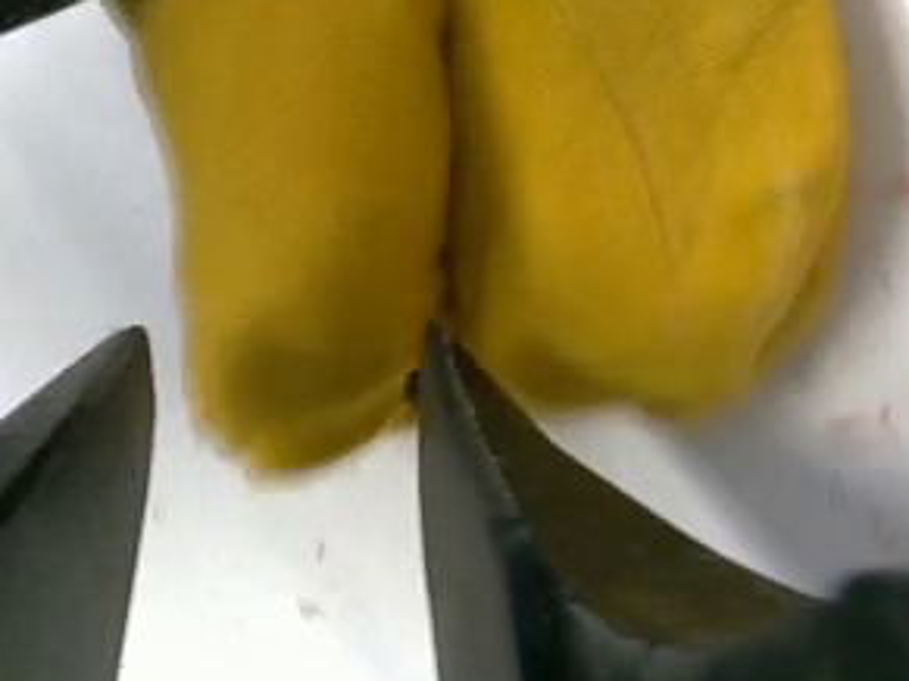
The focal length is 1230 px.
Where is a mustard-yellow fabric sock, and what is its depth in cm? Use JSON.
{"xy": [288, 48], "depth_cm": 15.5}
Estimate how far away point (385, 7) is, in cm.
15.5
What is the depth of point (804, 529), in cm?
14.3
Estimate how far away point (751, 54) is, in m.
0.129
